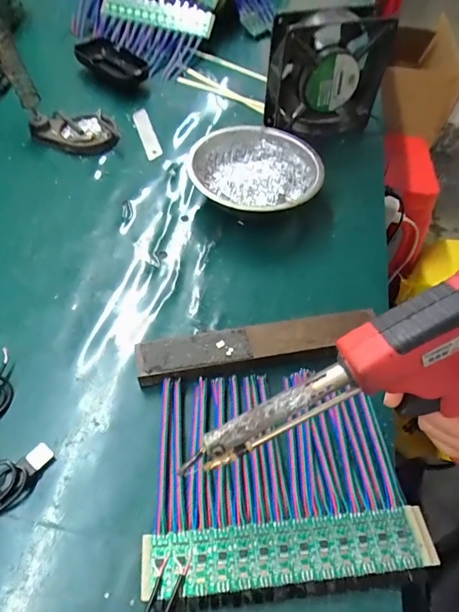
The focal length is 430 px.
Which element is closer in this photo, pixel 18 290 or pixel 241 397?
pixel 241 397

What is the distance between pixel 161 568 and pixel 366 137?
499 millimetres

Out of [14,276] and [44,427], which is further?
[14,276]

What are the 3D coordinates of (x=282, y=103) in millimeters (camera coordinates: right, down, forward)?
(63, -239, 509)

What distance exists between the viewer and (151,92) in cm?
58.1

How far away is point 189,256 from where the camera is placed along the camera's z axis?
39.5 cm

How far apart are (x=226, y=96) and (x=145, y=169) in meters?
0.20

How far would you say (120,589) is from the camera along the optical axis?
0.792 ft

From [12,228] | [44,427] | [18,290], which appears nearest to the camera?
[44,427]

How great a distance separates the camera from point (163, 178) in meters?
0.47

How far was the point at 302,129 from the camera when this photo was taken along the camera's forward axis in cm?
52.0

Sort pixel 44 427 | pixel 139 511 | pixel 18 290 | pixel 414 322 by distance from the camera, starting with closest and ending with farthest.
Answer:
pixel 414 322, pixel 139 511, pixel 44 427, pixel 18 290

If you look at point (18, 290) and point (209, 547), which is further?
point (18, 290)

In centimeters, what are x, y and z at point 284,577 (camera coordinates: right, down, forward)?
(3.1, 15.4, 24.4)

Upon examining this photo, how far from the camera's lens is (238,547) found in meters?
0.25

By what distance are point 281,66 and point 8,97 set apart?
0.33 metres

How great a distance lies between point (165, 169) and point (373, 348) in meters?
0.34

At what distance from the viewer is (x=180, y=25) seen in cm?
69.1

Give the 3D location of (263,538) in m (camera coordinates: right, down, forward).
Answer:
(0.020, 0.139, 0.257)

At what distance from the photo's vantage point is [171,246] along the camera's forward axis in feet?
1.31

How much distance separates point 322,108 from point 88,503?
466 millimetres

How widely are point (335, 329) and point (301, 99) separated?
0.29 m

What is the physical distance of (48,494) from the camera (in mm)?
271
